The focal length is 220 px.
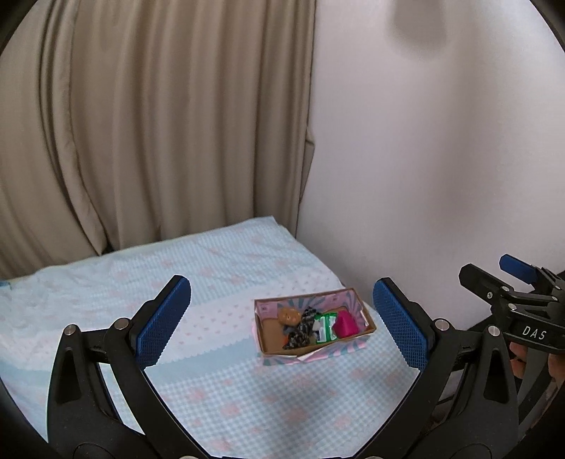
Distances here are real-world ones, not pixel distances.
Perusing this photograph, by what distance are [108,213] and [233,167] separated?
645 mm

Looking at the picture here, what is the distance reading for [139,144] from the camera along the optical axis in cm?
71.4

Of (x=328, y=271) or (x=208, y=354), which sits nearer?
(x=208, y=354)

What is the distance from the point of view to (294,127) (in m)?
0.95

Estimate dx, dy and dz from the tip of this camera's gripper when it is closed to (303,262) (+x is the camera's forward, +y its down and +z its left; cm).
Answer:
(77.3, 14.9, -8.6)

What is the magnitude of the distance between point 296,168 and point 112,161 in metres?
0.84

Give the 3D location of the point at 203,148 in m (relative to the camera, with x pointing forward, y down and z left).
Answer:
(0.832, -0.295, 0.331)

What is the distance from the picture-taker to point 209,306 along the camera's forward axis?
67.7 cm

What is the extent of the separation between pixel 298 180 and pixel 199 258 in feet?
1.96

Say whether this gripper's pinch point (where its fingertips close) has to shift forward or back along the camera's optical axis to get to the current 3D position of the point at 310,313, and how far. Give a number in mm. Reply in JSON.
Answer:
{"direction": "forward", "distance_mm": 439}

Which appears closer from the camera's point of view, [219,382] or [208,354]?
[219,382]

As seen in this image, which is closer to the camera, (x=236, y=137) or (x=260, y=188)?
(x=236, y=137)

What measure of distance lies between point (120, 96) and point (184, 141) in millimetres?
348

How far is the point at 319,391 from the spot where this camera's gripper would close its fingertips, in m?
0.54

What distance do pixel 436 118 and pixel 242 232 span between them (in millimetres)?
887

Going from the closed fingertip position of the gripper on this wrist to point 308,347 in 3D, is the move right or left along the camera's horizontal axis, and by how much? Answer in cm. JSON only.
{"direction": "right", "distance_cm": 6.7}

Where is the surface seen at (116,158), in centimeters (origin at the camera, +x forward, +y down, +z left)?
(65.1, -23.9, 65.6)

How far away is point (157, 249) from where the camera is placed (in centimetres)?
81.3

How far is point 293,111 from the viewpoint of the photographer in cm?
91.1

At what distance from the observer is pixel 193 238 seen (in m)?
0.90

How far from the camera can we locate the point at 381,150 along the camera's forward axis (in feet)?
2.14

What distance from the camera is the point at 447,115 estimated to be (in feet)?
1.34

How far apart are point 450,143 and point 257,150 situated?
2.712 feet

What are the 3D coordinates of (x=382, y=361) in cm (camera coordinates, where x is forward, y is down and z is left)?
(50.6, 43.3, -30.4)

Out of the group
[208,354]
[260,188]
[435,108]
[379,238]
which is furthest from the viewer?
[260,188]

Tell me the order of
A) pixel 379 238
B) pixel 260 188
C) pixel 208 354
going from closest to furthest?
pixel 208 354, pixel 379 238, pixel 260 188

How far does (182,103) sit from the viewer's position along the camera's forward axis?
706 millimetres
